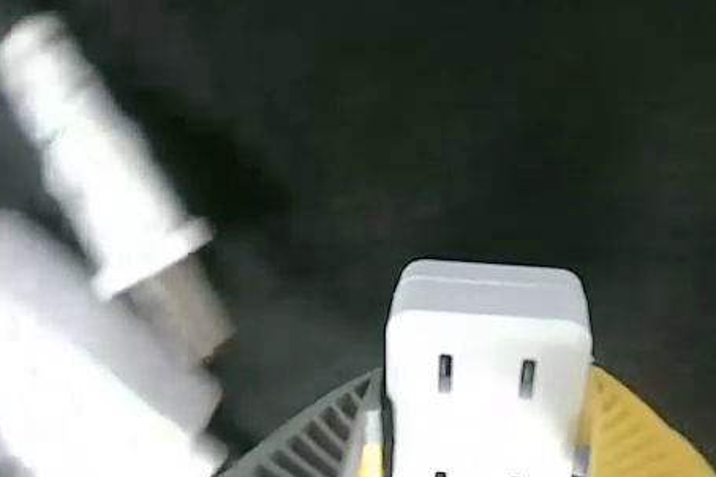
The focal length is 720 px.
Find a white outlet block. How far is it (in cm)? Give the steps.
Pixel: (490, 329)
Edge pixels: (387, 409), (577, 422)
Size in pixels = √((577 - 387)² + (422 - 409)²) = 190 px
True size ≈ 3.0 cm
Depth = focal length × true size / size in pixels = 720 × 3.0 / 190 = 11.4 cm
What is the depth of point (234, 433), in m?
0.142
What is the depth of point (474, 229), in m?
0.126
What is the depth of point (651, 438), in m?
0.105
